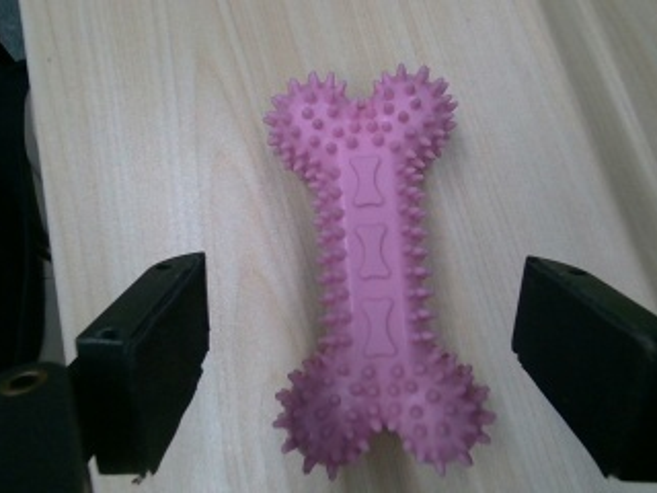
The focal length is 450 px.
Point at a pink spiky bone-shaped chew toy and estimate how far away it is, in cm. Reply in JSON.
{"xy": [380, 381], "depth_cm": 11.7}
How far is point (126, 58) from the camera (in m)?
0.174
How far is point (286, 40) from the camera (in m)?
0.170
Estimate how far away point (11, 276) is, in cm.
22.6
